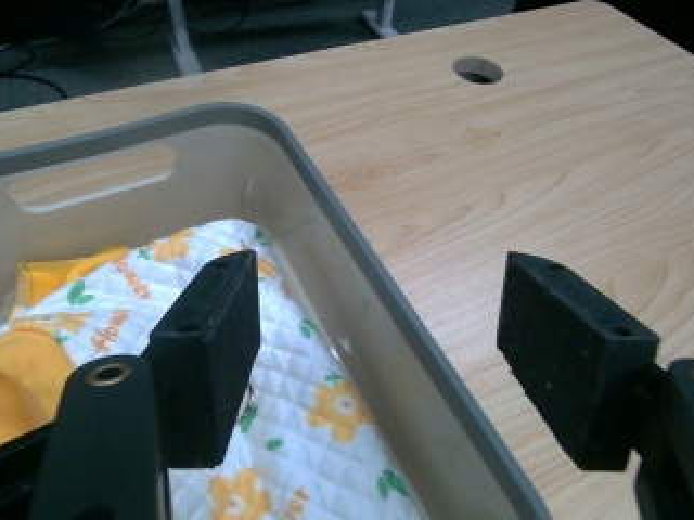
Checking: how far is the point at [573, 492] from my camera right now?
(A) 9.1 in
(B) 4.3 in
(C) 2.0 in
A
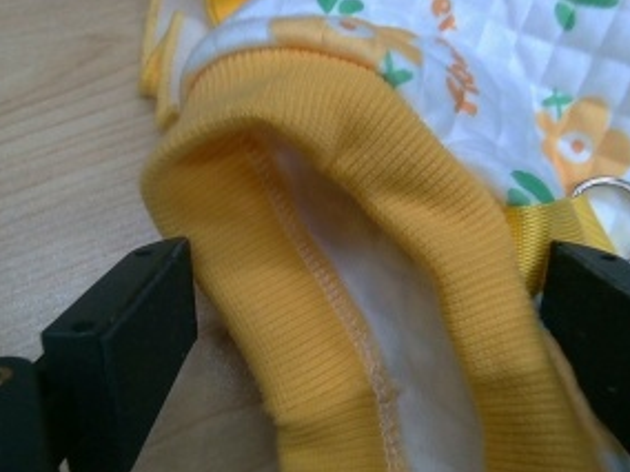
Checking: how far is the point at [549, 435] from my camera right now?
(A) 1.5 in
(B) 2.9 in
B
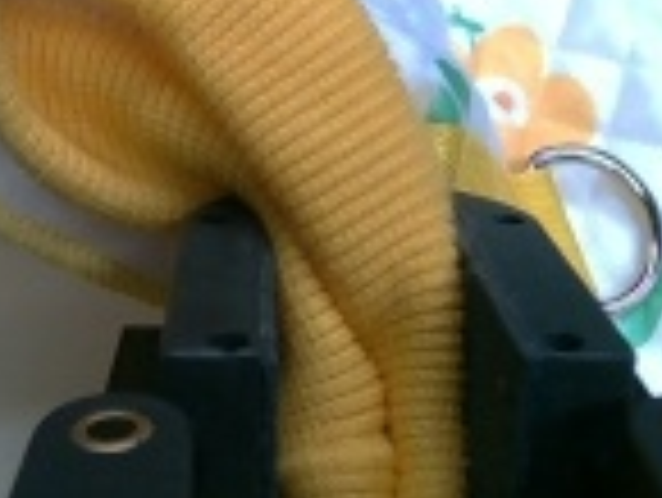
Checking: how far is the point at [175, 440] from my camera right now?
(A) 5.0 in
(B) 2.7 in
B
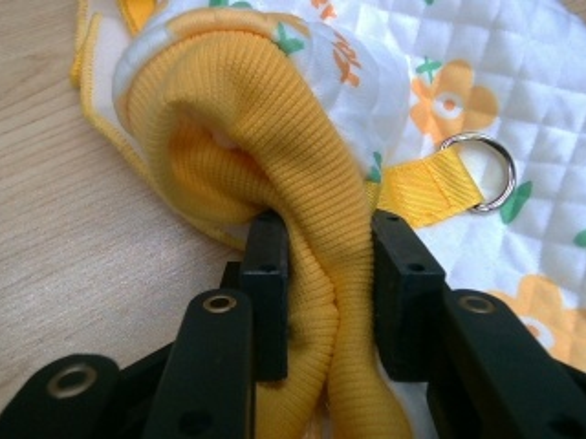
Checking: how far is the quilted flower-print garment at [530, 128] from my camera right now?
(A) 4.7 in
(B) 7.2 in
A
